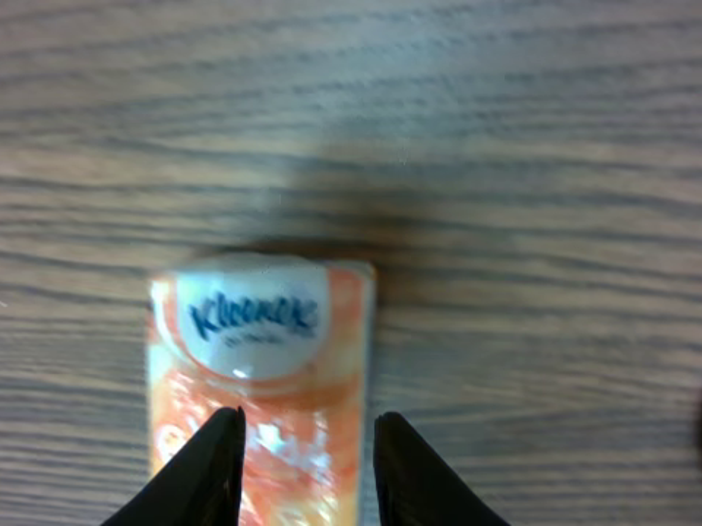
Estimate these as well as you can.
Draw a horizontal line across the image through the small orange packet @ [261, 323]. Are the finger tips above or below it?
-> below
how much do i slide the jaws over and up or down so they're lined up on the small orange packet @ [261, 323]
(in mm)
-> left: 11 millimeters, up: 15 millimeters
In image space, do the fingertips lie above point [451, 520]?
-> yes
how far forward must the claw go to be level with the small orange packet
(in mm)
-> 17 millimeters
